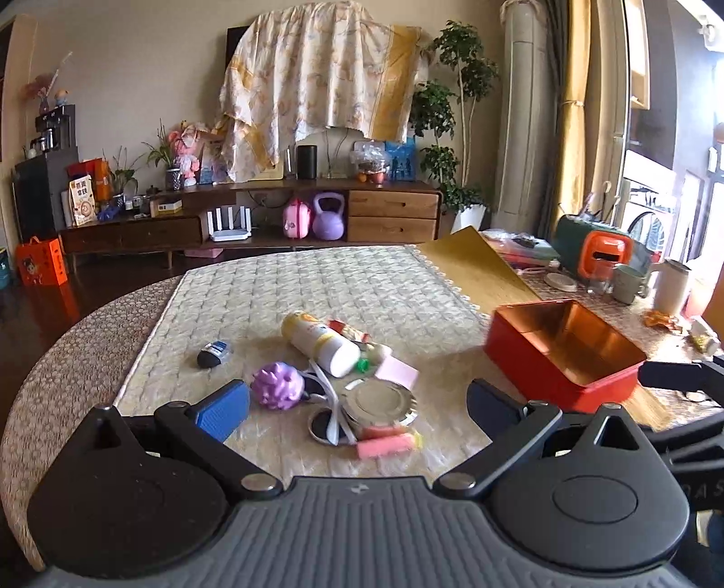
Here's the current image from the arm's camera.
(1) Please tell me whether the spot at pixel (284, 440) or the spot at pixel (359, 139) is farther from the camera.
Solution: spot at pixel (359, 139)
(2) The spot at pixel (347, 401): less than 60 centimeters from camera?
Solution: yep
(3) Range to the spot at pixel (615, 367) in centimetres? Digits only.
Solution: 38.9
